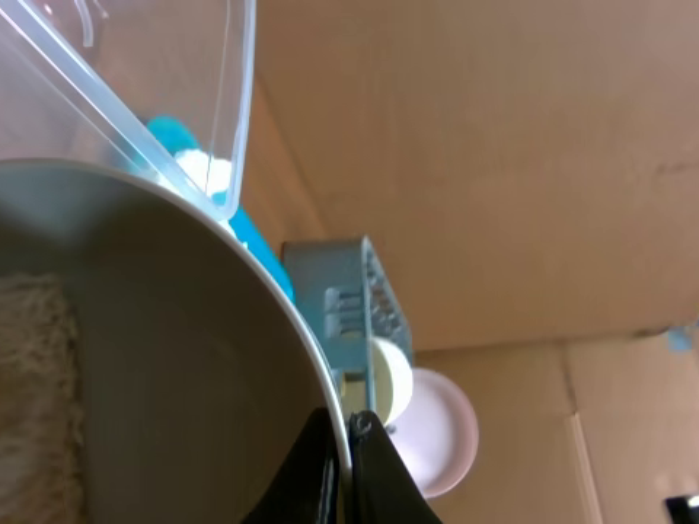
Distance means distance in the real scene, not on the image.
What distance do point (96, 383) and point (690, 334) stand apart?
4.583 ft

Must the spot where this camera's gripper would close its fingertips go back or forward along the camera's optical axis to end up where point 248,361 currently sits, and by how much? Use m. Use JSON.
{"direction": "forward", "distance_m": 0.024}

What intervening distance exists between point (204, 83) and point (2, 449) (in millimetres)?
206

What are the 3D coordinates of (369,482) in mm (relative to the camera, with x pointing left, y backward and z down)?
(-3, -64, 30)

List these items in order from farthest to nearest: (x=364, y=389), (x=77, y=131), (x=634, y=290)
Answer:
(x=634, y=290) → (x=364, y=389) → (x=77, y=131)

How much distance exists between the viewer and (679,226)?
0.834 m

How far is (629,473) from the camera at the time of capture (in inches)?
41.68

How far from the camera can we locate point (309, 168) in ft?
2.340

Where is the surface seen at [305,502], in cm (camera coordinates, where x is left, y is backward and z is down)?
(0.6, -5.9, 3.0)

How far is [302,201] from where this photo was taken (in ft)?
2.300

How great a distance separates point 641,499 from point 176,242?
1.258m

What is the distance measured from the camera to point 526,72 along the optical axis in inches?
22.84

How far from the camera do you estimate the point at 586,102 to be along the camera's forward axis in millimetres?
619

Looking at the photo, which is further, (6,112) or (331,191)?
(331,191)

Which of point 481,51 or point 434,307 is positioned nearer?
point 481,51

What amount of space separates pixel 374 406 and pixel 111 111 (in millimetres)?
417

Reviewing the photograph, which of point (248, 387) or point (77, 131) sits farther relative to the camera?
point (77, 131)

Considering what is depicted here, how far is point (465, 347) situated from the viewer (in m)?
1.263

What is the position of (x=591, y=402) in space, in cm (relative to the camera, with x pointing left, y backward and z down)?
(-59.0, -115.0, 34.2)

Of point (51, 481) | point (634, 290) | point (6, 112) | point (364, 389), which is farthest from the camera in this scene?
point (634, 290)

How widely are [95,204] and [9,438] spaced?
0.069 meters

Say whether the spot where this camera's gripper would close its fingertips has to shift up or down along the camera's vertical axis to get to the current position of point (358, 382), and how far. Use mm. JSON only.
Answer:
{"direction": "down", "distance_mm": 97}

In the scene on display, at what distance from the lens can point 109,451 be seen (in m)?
0.129

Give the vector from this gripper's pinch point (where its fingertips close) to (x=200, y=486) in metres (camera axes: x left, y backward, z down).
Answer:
(0.037, -0.029, 0.026)

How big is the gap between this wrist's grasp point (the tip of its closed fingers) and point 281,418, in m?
0.026

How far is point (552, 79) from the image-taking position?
0.590 metres

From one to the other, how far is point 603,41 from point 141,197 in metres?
0.610
